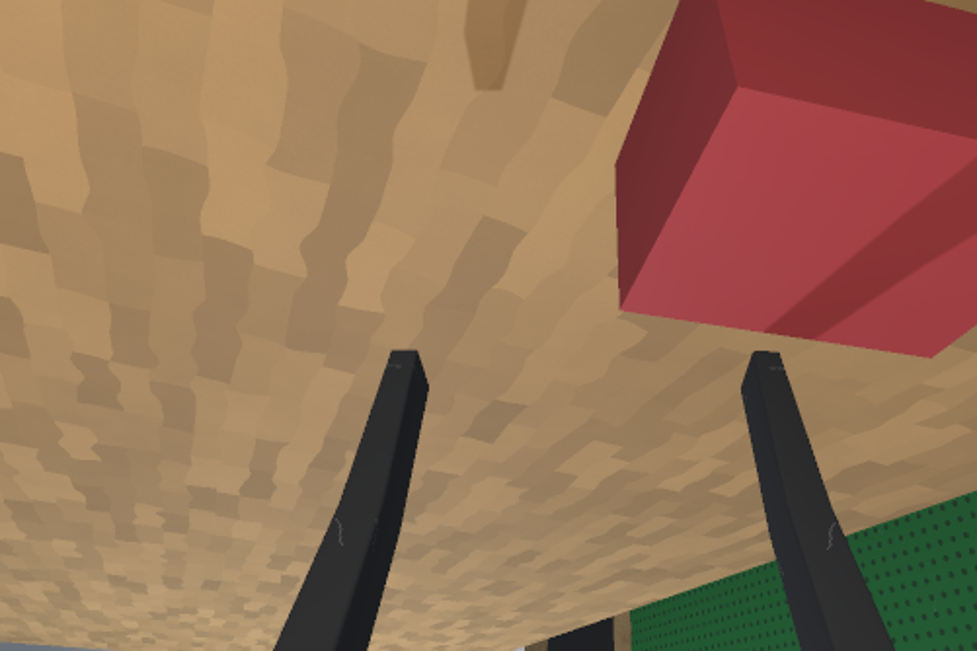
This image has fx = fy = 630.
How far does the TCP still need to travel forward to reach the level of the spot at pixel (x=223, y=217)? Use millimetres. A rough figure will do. 41 mm
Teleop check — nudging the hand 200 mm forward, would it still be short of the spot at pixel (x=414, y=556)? nope
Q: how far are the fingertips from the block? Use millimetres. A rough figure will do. 63 mm
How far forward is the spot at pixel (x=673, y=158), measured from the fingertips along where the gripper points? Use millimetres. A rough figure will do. 8 mm
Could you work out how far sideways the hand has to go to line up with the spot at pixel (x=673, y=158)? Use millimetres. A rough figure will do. right by 13 mm
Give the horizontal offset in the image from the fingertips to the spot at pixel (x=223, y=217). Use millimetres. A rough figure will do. left by 86 mm
